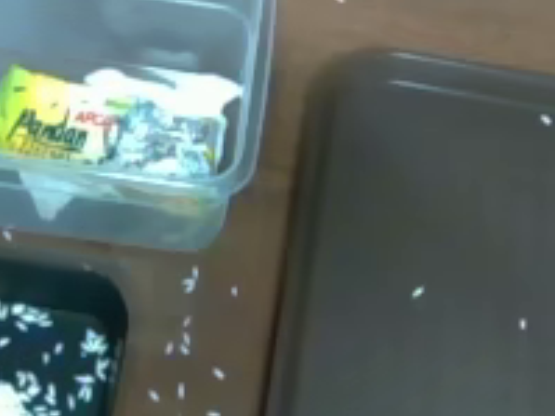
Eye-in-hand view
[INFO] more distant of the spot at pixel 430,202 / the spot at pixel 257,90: spot at pixel 430,202
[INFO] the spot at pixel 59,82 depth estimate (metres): 0.49
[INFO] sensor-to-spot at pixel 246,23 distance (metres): 0.47
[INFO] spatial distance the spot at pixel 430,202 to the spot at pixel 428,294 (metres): 0.05
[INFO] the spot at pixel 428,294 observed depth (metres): 0.49
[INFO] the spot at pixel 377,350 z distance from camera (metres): 0.48
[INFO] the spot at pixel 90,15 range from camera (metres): 0.49
